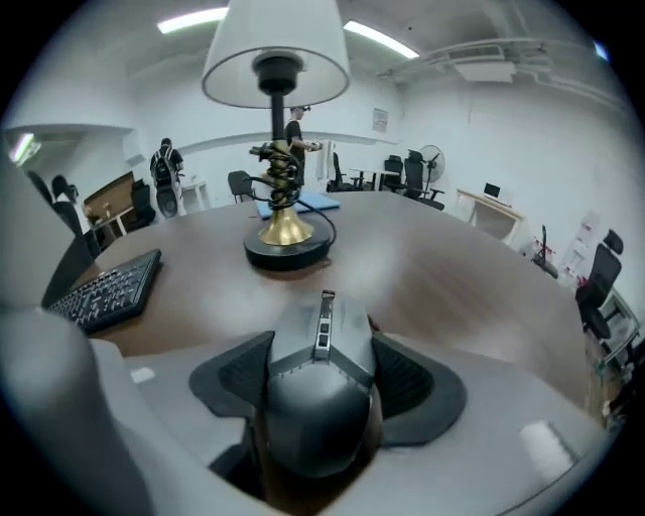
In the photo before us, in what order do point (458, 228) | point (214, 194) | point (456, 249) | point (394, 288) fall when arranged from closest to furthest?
point (394, 288), point (456, 249), point (458, 228), point (214, 194)

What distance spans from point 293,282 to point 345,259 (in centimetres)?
8.2

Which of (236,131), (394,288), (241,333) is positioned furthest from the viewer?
(236,131)

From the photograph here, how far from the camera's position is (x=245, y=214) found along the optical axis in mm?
381

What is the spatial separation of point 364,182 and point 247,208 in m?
3.821

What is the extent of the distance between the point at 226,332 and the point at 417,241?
0.328m

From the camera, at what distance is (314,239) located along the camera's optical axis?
0.214 m

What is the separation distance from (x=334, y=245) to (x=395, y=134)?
5.062 meters

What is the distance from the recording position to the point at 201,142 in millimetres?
2093

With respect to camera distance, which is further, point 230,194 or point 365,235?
point 230,194

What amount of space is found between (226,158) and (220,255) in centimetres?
355.7

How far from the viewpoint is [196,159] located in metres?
2.244

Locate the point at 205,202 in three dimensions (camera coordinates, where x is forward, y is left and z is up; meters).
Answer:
(2.804, 2.606, 1.248)

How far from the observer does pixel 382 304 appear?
0.495 ft

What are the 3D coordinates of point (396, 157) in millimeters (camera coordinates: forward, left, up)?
(3570, -2103, 2815)

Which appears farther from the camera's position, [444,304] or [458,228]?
[458,228]

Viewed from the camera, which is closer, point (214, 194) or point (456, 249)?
point (456, 249)

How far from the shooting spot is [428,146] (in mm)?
2495

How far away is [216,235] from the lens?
28.2 centimetres

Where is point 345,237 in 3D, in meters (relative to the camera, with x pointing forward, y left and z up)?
(0.271, -0.042, 0.037)

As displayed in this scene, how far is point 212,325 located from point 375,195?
65.5cm

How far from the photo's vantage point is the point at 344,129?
9.618ft

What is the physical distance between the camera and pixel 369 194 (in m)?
0.591
